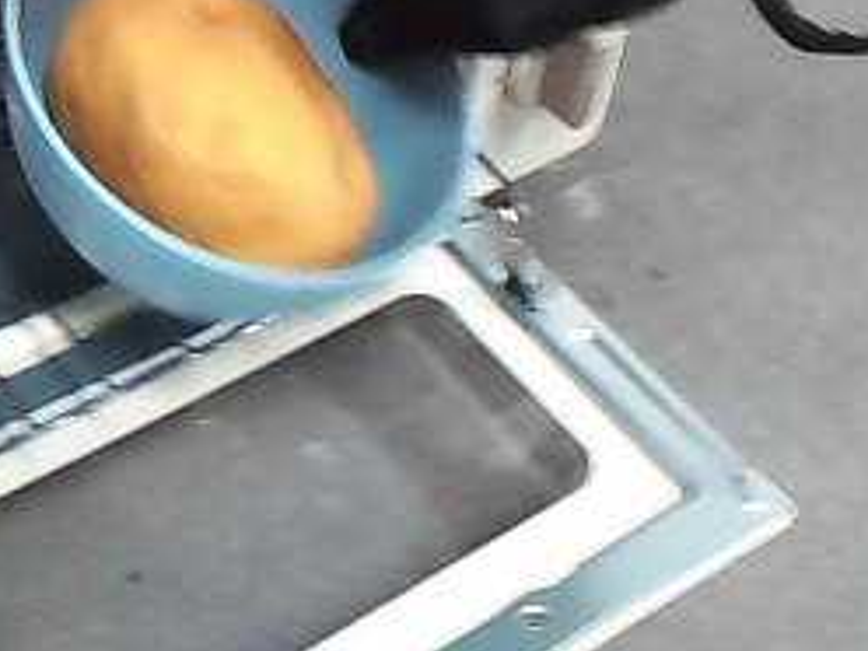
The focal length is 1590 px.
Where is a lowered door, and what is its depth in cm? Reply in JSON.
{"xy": [180, 575], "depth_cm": 46.9}
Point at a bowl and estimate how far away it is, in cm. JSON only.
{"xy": [50, 92], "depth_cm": 41.2}
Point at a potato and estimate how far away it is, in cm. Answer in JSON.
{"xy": [208, 106], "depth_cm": 39.8}
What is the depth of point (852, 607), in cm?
47.9
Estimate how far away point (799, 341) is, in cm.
53.5
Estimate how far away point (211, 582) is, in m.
0.468
